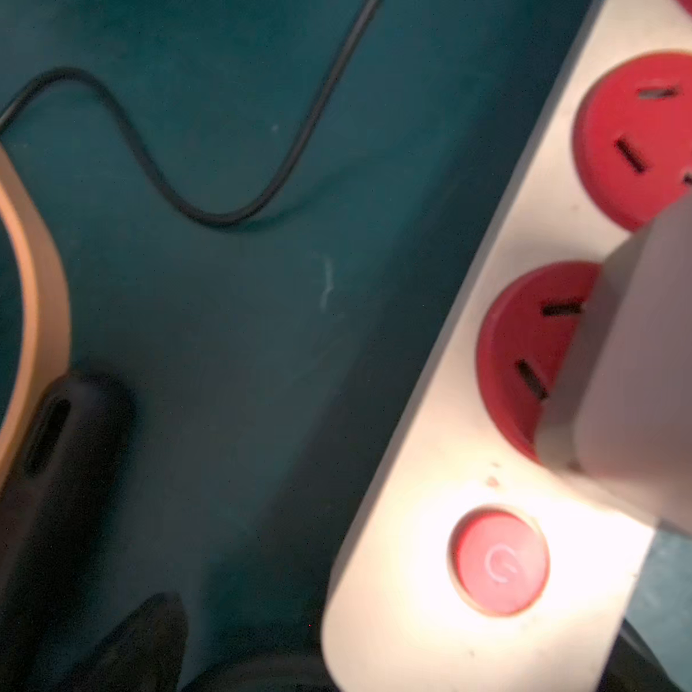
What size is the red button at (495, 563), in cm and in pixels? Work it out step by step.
True span: about 1.6 cm
Edges: (460, 582), (543, 540)
Span in the image = sqrt((543 - 460)^2 + (582 - 540)^2) = 93 px
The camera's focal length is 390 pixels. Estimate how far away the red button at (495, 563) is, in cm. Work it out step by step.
Distance from the camera = focal length * true span / span in the image = 390 * 1.6 / 93 = 6.7 cm
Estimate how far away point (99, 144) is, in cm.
12.4
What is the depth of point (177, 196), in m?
0.118
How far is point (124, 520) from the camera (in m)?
0.108
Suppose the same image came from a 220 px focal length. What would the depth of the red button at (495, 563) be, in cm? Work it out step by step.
Distance from the camera = focal length * true span / span in the image = 220 * 1.6 / 93 = 3.8 cm
